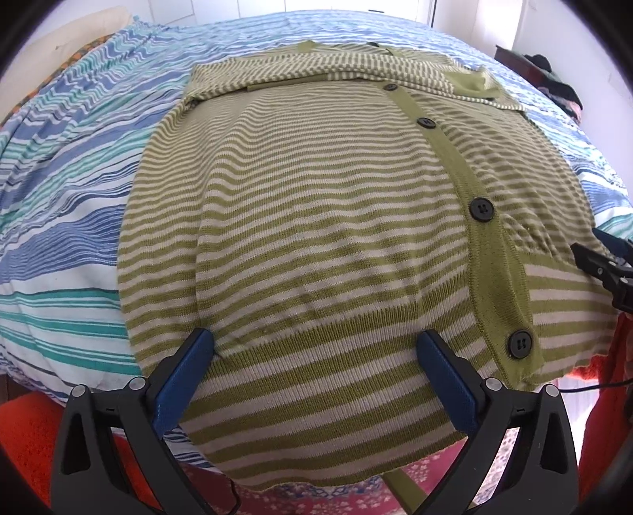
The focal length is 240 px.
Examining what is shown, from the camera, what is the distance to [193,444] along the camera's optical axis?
79 mm

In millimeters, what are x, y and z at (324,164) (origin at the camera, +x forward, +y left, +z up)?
(132, -6, 55)

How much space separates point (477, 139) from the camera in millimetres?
143

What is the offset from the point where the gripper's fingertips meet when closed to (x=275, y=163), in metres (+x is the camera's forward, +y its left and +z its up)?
(0.003, 0.022, 0.092)

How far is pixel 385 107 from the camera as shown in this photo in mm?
172

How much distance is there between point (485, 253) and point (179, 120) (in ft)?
0.878

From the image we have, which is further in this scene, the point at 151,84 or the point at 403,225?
the point at 151,84

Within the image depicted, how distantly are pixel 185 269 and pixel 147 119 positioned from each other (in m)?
0.263

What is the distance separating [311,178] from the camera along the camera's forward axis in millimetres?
126

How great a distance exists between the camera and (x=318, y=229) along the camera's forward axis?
0.108 meters

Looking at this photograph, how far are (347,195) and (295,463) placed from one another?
12.8 centimetres

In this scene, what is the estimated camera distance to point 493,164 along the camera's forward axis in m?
0.129

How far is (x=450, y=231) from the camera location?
105mm

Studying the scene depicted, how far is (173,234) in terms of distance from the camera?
0.358ft

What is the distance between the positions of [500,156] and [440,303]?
13.6 cm

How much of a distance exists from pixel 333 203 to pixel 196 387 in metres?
0.102

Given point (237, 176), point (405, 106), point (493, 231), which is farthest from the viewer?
point (405, 106)

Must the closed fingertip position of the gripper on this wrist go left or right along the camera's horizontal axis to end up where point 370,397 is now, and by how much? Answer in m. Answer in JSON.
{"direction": "right", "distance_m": 0.022}

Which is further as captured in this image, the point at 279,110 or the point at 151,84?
the point at 151,84

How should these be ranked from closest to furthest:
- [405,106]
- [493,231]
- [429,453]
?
[429,453], [493,231], [405,106]

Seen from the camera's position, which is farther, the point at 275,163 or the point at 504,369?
the point at 275,163

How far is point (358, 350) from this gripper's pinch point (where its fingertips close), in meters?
0.045

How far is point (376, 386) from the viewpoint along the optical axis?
85mm

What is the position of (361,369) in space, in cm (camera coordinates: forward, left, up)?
(8.7, -1.8, -4.2)

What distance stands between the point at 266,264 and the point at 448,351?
0.265 feet

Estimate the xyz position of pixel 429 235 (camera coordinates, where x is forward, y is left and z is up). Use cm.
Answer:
(10.5, -5.4, 1.2)

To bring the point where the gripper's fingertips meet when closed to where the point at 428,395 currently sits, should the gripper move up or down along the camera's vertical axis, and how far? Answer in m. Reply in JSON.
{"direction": "down", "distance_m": 0.020}
